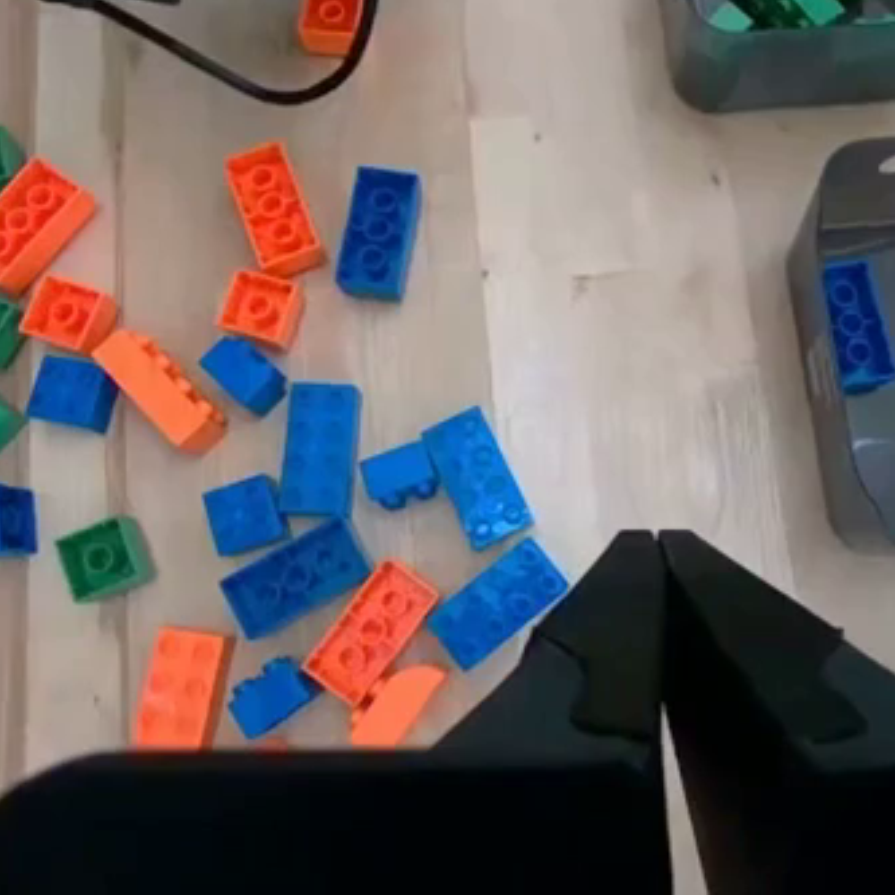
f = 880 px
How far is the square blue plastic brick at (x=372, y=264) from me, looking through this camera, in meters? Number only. 0.445
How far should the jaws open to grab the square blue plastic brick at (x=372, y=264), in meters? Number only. 0.034
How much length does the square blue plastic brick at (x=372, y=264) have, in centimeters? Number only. 7.0
